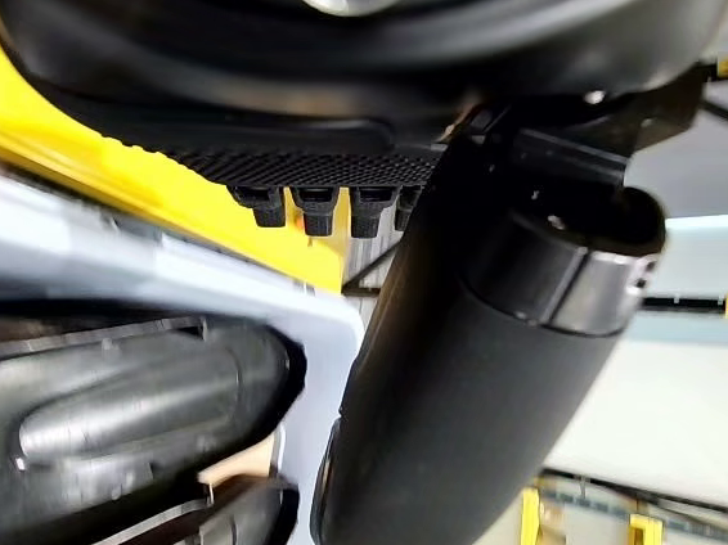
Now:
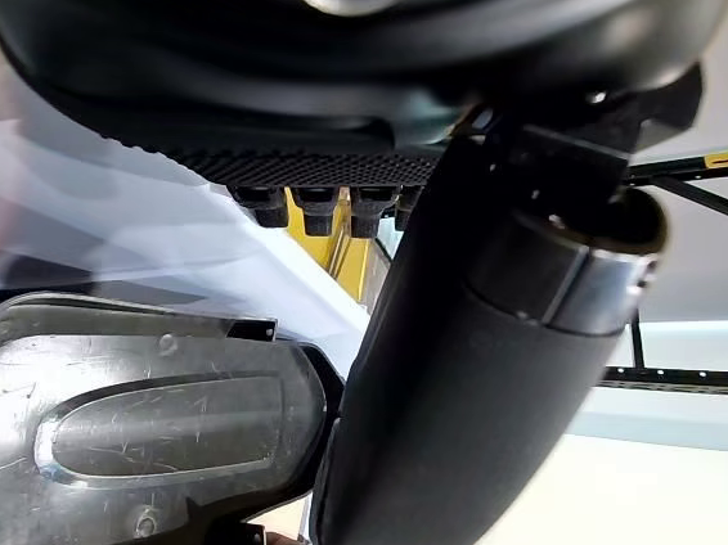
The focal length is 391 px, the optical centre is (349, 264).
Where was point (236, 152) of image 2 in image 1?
on the gripper
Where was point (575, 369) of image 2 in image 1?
on the gripper
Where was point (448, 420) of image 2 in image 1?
on the gripper
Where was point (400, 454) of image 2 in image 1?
on the gripper
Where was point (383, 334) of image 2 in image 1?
on the gripper
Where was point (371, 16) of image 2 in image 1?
on the gripper
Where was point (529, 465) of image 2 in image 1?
on the gripper
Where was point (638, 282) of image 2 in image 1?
on the gripper
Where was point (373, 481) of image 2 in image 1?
on the gripper
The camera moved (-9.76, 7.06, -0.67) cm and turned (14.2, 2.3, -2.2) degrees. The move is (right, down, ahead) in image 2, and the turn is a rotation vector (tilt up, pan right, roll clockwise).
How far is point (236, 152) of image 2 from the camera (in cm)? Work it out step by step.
Match in image 1: it moves with the camera, so can't triangulate
Estimated depth ≈ 7.5 cm
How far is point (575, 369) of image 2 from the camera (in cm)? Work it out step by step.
Match in image 1: it moves with the camera, so can't triangulate
Estimated depth ≈ 6.1 cm
